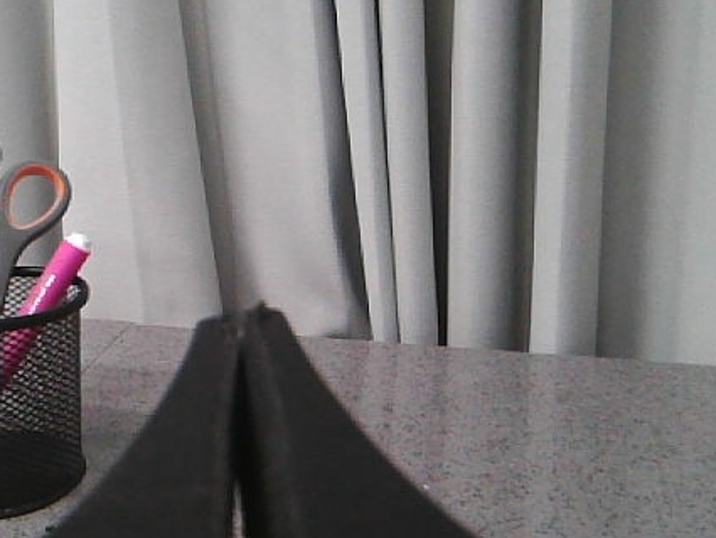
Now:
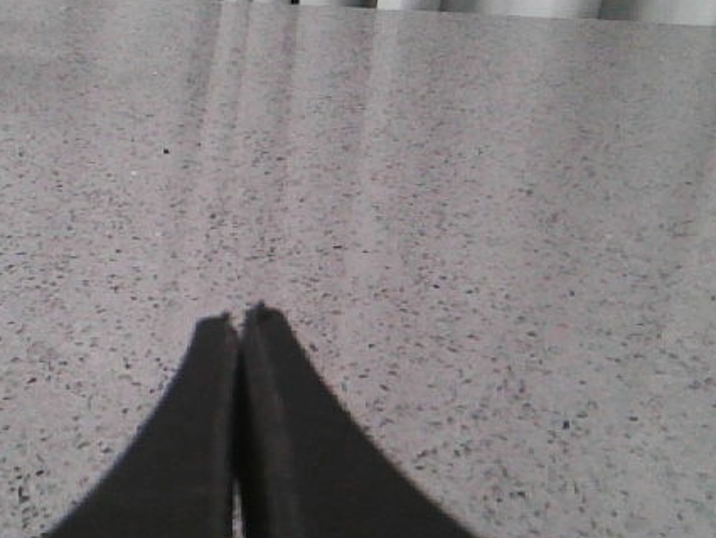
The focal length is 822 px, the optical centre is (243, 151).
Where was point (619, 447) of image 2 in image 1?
out of view
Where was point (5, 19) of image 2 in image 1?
[166, 366]
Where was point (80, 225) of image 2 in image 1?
out of view
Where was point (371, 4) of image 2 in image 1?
[523, 346]
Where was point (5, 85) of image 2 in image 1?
hidden
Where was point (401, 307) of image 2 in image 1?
out of view
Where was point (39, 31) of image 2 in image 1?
hidden
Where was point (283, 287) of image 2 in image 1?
out of view
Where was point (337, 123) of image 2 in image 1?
[500, 513]
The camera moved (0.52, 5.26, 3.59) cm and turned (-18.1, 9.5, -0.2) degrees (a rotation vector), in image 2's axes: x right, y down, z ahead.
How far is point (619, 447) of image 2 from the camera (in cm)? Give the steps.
Same point in image 1: out of view, so can't triangulate
Depth ≈ 21.9 cm
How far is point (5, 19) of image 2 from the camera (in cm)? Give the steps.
Same point in image 1: (166, 366)
Lens distortion: small
With the camera's turn undone = (166, 366) rotated by (18.1, -9.5, 0.2) degrees = (28, 103)
Shift in y = 103 - 19 = 84 px
Pixels from centre = 103 - 151 = -48 px
Depth = (focal length * move down - pixels from centre * move ahead) / shift = (822 * 5.26 - (-48) * 3.59) / 84 = (4323.72 - (-172.32)) / 84 = 4496.04 / 84 = 53.5 cm
